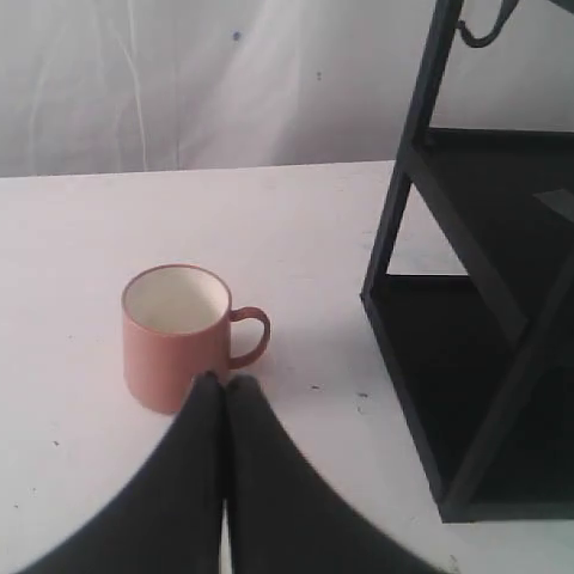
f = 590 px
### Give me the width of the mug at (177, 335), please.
10.2 cm wide.

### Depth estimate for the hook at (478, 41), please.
I'd estimate 35.4 cm.

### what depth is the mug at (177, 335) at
I'd say 40.1 cm.

